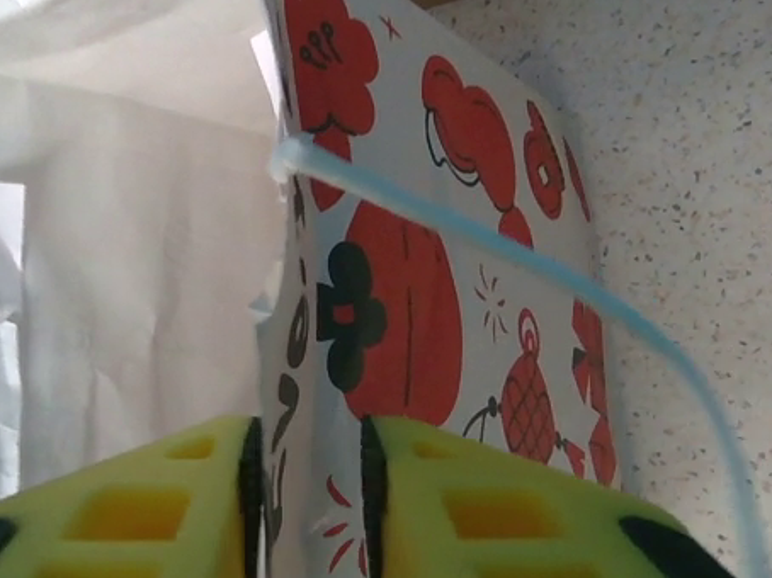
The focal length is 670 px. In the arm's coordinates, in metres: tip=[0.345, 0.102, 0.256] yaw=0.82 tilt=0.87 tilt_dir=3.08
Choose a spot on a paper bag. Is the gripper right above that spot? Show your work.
Paper bag: at (395, 320)
Going straight down, the gripper lands at: (653, 357)
Offset right in the image ≈ -0.021 m
Offset up in the image ≈ 0.017 m
Image right, in the arm's axes = (cos(yaw), sin(yaw)) = (cos(0.82), sin(0.82)) = (0.682, 0.731)
Image up, in the arm's axes = (-sin(yaw), cos(yaw)) = (-0.731, 0.682)
Move = offset right * image right + offset up * image up = -0.021 * (0.682, 0.731) + 0.017 * (-0.731, 0.682) = (-0.027, -0.004) m
Goal = tip + move = (0.345, 0.102) + (-0.027, -0.004) = (0.318, 0.098) m
Length of the move = sqrt((-0.027)^2 + (-0.004)^2) = 0.027 m
Lined up (within 0.02 m)? 0.027 >= 0.02, so no
